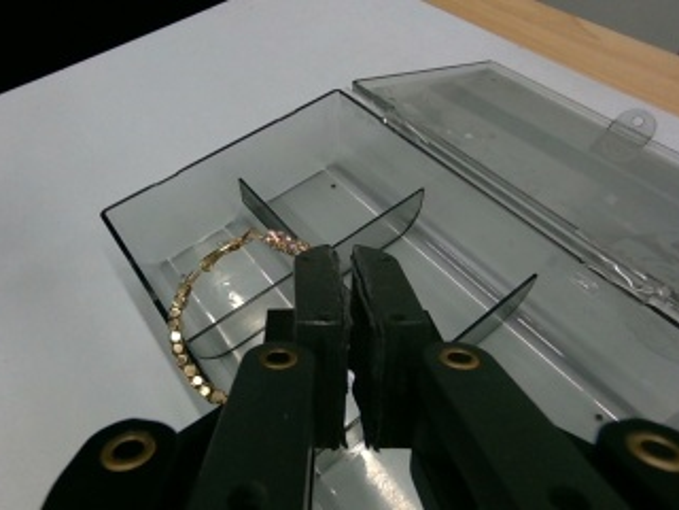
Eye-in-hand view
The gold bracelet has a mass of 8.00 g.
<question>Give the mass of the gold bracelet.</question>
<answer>The gold bracelet has a mass of 8.00 g.</answer>
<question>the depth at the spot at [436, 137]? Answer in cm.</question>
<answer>The depth is 19.6 cm.</answer>
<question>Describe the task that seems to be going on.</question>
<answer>The gripper seems to be handling a piece of jewellery at a compartmented box.</answer>
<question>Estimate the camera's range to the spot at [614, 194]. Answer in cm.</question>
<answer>Around 22.2 cm.</answer>
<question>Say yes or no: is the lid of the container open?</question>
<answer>Yes, the lid is open.</answer>
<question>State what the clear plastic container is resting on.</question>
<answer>The clear plastic container is on a white surface.</answer>
